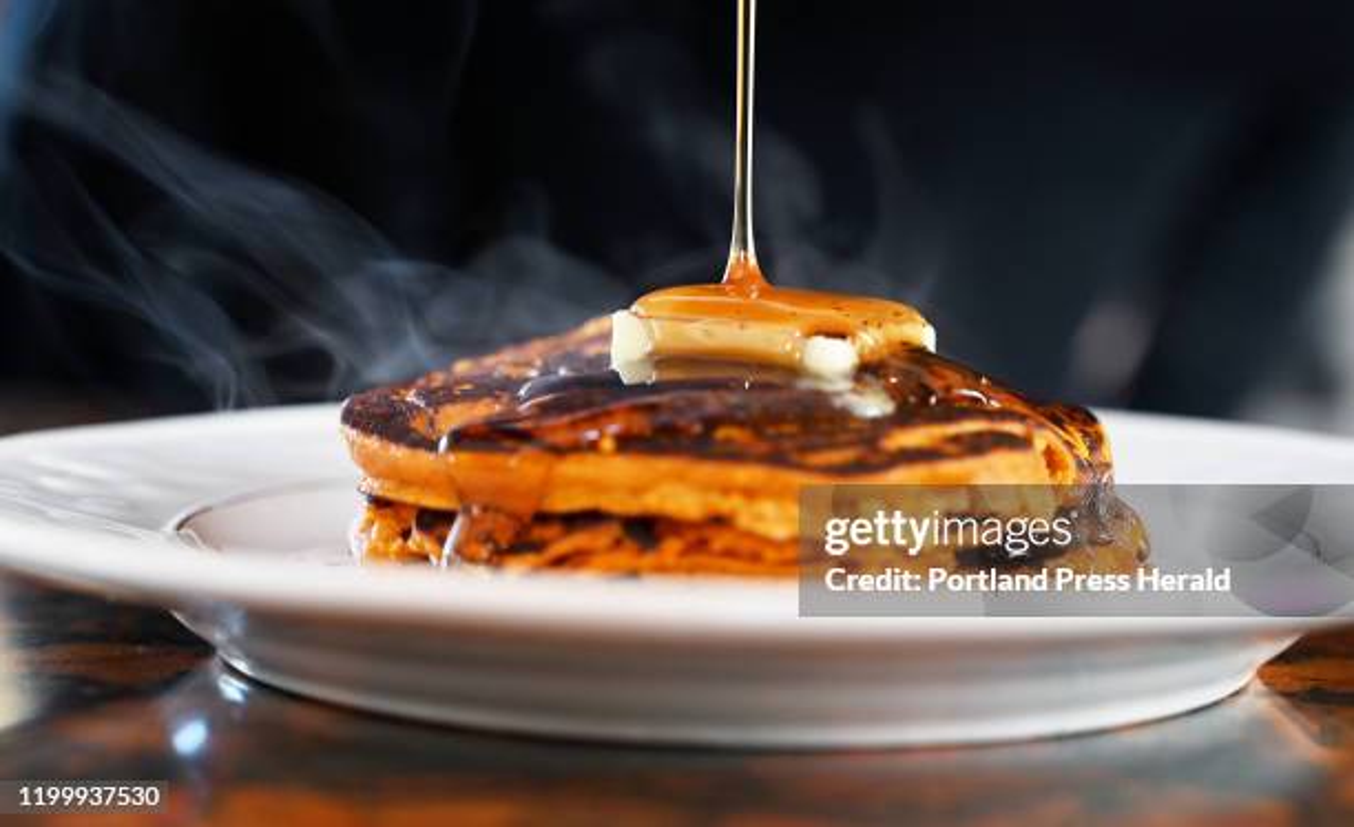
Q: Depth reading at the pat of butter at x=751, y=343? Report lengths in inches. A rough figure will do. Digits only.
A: 16
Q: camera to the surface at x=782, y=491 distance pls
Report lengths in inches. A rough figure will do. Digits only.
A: 15
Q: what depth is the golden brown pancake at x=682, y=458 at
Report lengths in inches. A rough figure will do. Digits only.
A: 15
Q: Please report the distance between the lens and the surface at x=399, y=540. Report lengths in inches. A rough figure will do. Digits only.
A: 17
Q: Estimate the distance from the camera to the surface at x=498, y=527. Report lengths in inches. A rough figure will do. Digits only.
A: 15
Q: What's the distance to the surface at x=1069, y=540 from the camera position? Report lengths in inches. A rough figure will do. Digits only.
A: 16
